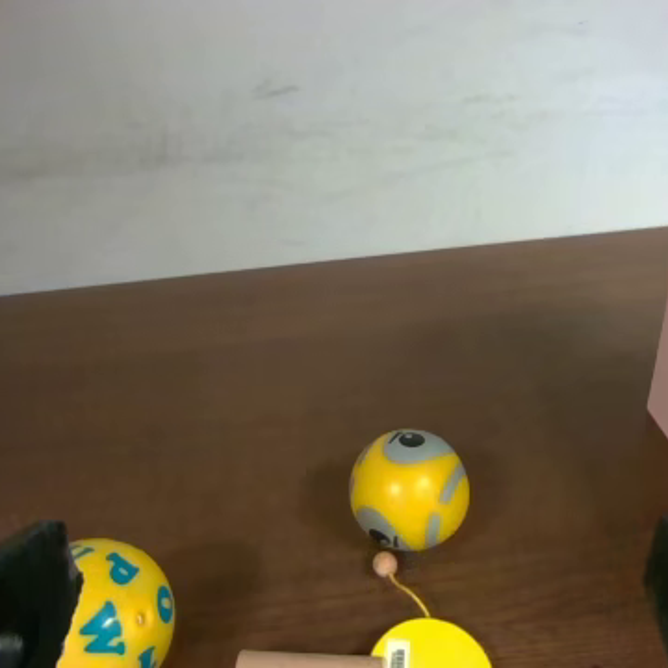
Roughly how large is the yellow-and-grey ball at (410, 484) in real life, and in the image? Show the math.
Actual span ≈ 5.3 cm
Edge pixels: (410, 431), (410, 550)
Span in the image = 550 - 431 = 119 px
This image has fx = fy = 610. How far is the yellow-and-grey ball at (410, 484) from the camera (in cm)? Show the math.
Depth = focal length × actual span / span in the image = 610 × 5.3 / 119 = 27.2 cm
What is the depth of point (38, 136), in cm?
54.7
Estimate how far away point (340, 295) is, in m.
0.553
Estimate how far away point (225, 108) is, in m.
0.545
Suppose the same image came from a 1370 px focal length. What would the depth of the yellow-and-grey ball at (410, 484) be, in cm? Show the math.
Depth = focal length × actual span / span in the image = 1370 × 5.3 / 119 = 61.0 cm
